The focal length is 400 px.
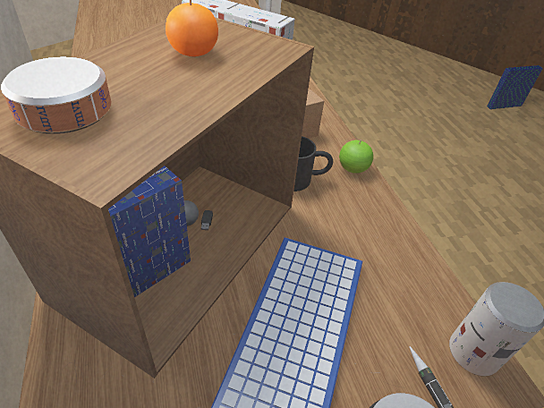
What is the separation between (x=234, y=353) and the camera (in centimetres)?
51.3

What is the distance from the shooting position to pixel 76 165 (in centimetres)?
32.5

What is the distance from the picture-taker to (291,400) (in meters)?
0.476

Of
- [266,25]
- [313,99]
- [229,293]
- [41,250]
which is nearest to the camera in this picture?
[41,250]

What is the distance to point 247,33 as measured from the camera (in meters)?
0.543

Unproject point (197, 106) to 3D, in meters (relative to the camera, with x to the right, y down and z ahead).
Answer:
(-0.074, -0.097, 0.401)

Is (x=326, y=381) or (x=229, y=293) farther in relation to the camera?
(x=229, y=293)

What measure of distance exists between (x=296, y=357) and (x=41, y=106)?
1.294ft

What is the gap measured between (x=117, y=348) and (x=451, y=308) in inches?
18.40

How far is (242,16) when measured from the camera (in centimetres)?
66.1

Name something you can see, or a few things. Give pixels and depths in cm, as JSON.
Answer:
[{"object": "marker", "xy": [434, 386], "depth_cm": 49.8}, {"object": "can", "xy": [56, 95], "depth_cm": 33.4}, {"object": "box", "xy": [152, 230], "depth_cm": 51.9}]

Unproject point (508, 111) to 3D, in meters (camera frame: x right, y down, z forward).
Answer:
(1.463, -0.572, 2.504)

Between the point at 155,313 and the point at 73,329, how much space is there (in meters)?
0.105

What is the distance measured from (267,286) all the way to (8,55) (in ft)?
4.266

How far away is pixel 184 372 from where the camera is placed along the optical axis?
50.5 centimetres

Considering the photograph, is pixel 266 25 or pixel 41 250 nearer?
pixel 41 250

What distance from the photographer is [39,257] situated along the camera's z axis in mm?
443

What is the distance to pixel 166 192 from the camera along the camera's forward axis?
50.0 centimetres
